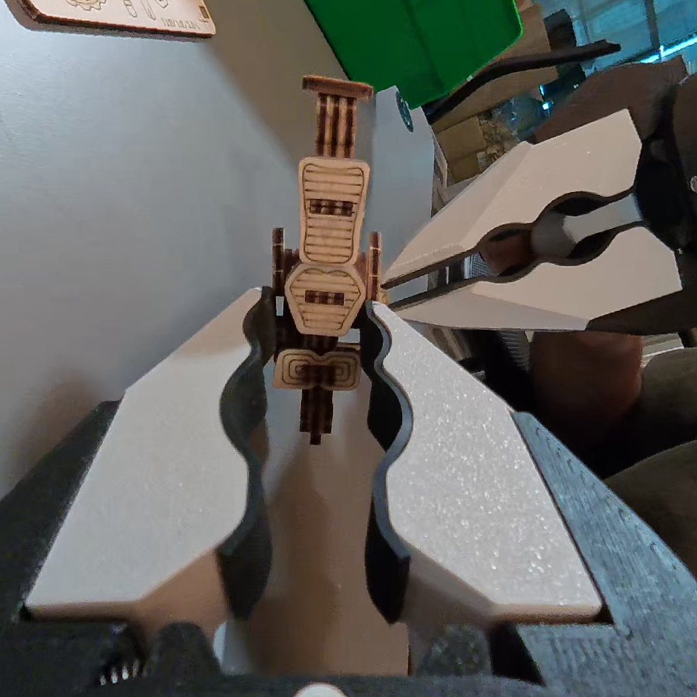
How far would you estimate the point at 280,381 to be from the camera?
141 mm

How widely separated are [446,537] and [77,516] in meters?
0.050

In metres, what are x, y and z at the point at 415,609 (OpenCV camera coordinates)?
(0.009, 0.036, 0.075)

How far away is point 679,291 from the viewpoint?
0.187m

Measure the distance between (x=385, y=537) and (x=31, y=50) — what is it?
5.45 inches

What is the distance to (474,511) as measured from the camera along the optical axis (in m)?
0.076

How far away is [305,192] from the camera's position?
0.117 metres

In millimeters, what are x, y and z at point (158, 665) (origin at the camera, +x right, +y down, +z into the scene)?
(-20, 34, 56)

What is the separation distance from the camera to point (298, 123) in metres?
0.257

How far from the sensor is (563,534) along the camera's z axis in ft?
0.240

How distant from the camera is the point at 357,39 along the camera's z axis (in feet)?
1.064

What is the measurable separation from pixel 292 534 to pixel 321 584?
2.1cm

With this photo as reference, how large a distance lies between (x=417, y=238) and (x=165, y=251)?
74 millimetres

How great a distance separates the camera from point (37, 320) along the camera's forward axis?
11.1 centimetres

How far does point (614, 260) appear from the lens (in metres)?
0.179

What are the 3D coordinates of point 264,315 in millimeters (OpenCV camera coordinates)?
(-20, -7, 128)
